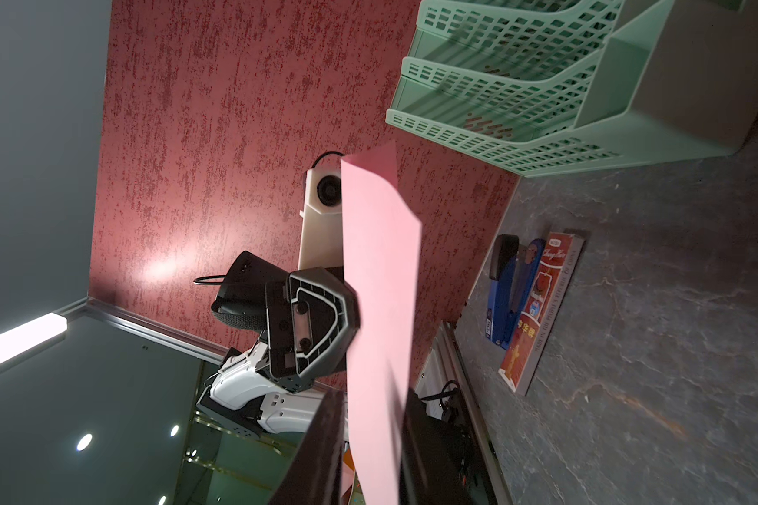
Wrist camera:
- What about the red narrow box at (x=539, y=309), within 70 cm of the jaw tips?
- yep
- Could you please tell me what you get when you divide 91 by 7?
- It is 13.
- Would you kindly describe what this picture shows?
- A tilted view shows a gripper near a pink sheet, with another robot arm behind it, a light green organiser and a few small items on a grey marbled surface, and a reddish patterned wall.
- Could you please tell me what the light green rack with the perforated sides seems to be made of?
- It seems to be made of plastic.
- how much to nudge the hand left or right for the blue stapler at (x=517, y=293)
Answer in cm.
- right by 21.3 cm
- How far past the fingertips, in the pointing direction, is the blue stapler at (x=517, y=293) (cm)?
- 27.8 cm
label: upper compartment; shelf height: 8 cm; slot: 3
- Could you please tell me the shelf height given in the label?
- The shelf height given is 8 cm.
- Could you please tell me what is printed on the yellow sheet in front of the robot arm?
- The sheet is actually pink, and it looks blank.
